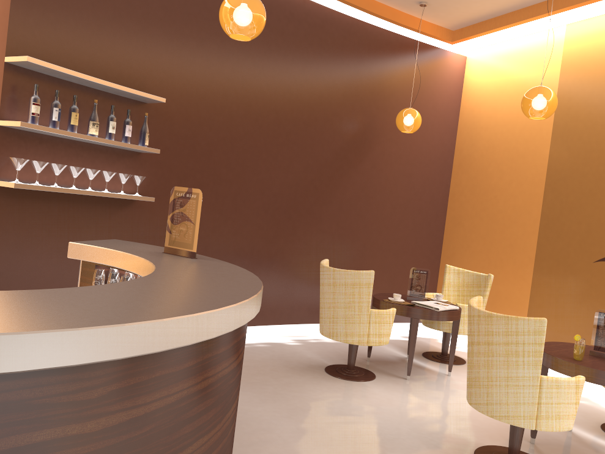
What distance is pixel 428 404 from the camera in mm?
4440

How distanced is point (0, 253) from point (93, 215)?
0.81m

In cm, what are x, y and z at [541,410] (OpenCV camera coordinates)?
(139, 106, 315)

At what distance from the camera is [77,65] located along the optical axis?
429cm

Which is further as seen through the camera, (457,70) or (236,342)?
(457,70)

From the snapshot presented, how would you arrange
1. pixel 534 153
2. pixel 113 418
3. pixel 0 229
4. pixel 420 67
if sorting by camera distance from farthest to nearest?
pixel 420 67, pixel 534 153, pixel 0 229, pixel 113 418

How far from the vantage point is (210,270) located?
2.80 meters

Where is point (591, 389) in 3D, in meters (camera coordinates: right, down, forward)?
(2.93, 1.65, 5.49)

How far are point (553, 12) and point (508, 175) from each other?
186 centimetres

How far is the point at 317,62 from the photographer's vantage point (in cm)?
622

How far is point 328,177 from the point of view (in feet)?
21.3

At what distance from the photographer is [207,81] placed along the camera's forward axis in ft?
17.5

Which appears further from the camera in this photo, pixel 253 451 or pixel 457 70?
pixel 457 70

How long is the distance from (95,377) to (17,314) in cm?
27

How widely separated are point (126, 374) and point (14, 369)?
344mm

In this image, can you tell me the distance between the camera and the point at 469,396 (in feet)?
11.4

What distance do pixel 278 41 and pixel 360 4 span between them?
1146 millimetres

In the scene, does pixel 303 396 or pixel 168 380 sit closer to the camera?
pixel 168 380

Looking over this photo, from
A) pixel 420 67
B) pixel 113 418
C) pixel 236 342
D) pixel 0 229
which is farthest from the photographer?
pixel 420 67

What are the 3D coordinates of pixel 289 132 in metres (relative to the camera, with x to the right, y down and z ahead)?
(-0.14, -1.06, 6.09)

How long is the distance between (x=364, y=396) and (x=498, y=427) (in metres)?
1.04

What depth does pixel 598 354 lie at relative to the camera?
3848 millimetres

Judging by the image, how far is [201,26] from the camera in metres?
5.22
